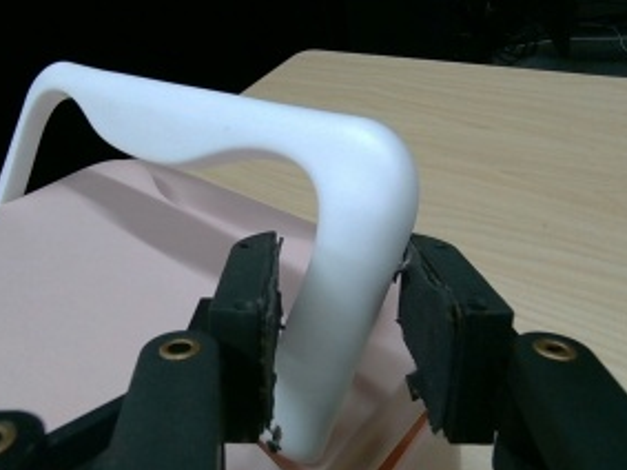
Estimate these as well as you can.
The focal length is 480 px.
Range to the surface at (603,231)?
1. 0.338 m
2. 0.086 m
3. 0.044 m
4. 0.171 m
1

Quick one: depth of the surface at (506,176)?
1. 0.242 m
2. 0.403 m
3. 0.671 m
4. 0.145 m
2

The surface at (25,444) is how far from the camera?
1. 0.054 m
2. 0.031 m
1

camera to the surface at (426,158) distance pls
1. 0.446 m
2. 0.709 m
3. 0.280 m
1

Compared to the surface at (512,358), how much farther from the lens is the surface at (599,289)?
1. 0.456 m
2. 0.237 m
2

